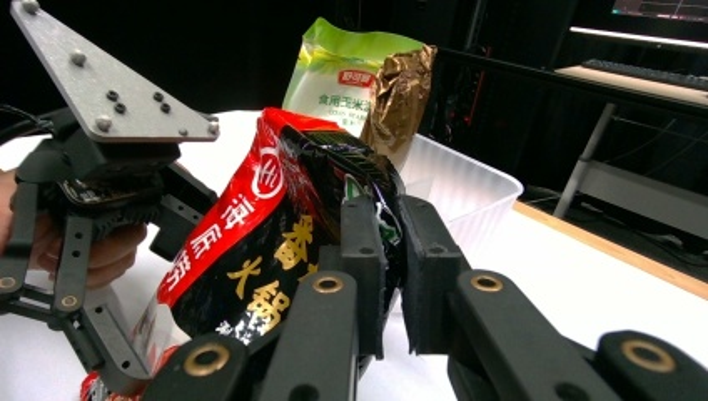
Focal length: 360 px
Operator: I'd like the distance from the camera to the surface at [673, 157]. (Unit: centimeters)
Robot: 155.9 centimeters
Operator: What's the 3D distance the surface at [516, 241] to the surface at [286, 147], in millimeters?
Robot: 344 millimeters
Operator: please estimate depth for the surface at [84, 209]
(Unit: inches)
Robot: 6.9 inches
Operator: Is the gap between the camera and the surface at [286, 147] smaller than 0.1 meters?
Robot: nope
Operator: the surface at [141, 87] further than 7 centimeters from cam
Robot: yep
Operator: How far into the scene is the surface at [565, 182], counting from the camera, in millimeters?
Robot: 1938 millimeters
